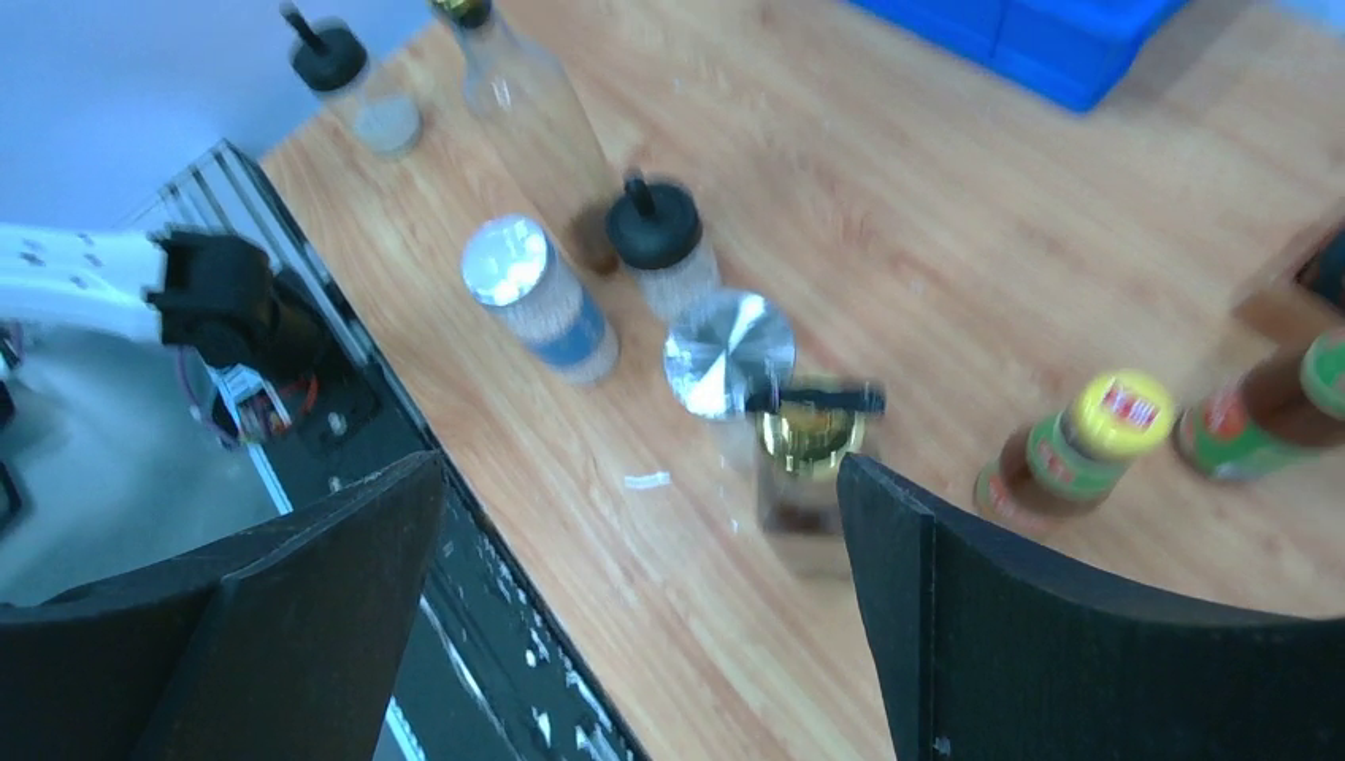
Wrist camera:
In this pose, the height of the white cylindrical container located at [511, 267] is 15.0 centimeters.
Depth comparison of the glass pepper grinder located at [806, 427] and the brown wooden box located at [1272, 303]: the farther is the brown wooden box.
